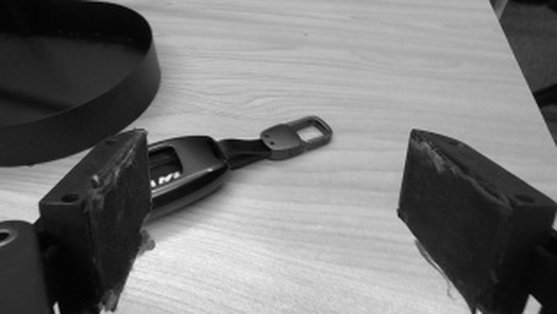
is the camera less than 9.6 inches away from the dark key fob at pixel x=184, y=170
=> yes
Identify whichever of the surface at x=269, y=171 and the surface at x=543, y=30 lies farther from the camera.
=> the surface at x=543, y=30
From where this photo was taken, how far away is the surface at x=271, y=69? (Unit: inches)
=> 11.1 inches
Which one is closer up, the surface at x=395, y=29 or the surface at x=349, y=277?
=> the surface at x=349, y=277
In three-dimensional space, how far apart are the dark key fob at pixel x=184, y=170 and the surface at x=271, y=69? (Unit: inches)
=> 5.0 inches
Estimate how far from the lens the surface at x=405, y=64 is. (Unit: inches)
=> 11.4 inches
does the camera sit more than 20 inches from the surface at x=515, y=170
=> no
